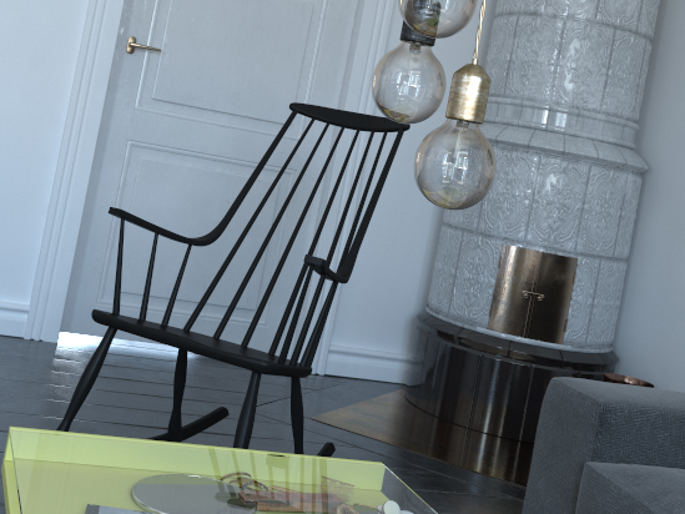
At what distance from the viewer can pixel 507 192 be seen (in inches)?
156

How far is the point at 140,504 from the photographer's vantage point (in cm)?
924

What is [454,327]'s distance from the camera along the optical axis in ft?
13.4

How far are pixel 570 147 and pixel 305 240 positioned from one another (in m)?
1.13

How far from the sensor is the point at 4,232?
13.0 feet

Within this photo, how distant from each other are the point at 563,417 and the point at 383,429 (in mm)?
1355

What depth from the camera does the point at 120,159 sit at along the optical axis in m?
4.10

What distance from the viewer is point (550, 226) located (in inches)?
155

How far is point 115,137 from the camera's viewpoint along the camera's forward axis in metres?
4.08

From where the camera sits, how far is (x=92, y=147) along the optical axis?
398cm

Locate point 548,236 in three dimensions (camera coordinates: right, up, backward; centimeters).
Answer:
(73, 8, -393)

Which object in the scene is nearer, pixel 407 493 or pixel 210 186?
pixel 210 186

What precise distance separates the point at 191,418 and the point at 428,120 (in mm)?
1665

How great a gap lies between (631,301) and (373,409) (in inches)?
41.9

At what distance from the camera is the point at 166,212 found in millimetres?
4193

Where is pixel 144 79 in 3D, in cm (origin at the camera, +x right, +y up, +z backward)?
(-75, 67, -409)

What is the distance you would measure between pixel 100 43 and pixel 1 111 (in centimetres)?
43

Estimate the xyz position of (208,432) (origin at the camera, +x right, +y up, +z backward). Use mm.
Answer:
(-393, -508, -3309)

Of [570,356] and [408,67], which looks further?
[570,356]

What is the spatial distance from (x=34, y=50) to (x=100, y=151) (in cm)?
45

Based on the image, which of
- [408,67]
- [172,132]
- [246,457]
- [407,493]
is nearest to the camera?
[408,67]

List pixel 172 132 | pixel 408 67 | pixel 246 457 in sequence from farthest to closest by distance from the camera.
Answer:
pixel 246 457 → pixel 172 132 → pixel 408 67

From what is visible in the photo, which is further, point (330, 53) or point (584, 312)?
point (330, 53)
